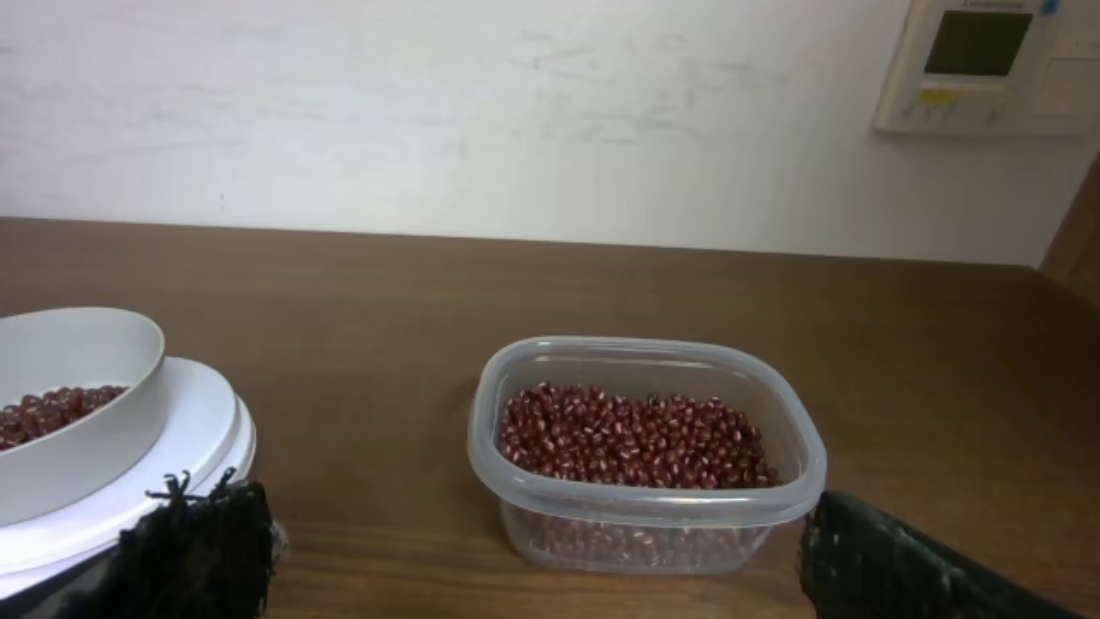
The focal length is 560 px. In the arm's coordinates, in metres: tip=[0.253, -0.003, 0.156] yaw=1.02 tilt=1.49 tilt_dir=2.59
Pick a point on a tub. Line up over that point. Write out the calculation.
Tub: at (645, 499)
Where the gripper would land: below the image
Gap right in the image: about 0.043 m
Gap up in the image: about 0.090 m
Image right, in the arm's axes = (cos(yaw), sin(yaw)) = (cos(1.02), sin(1.02)) = (0.523, 0.852)
Image up, in the arm's axes = (-sin(yaw), cos(yaw)) = (-0.852, 0.523)
Move = gap right * image right + gap up * image up = 0.043 * (0.523, 0.852) + 0.090 * (-0.852, 0.523) = (-0.054, 0.084) m
Target = tip + move = (0.253, -0.003) + (-0.054, 0.084) = (0.199, 0.081) m
Length of the move = sqrt((-0.054)^2 + 0.084^2) = 0.100 m
Lined up before the move (within 0.02 m)? 0.100 >= 0.02, so no
